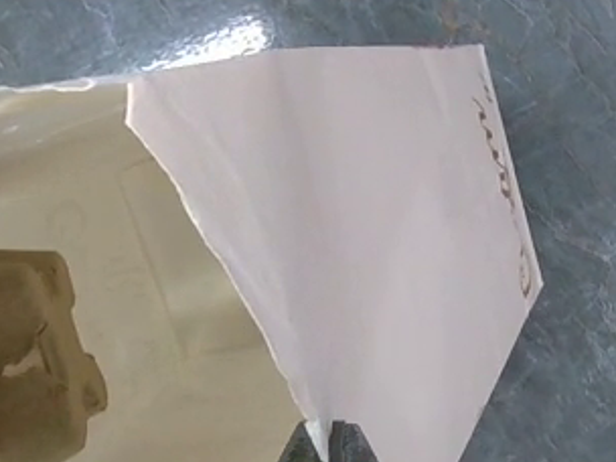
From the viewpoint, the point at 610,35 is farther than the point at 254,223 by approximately 0.30 m.
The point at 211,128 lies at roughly 0.14 m from the camera.
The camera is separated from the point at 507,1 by 0.44 m.
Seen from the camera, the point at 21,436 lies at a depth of 0.18 m.
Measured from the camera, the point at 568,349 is 0.44 m away.
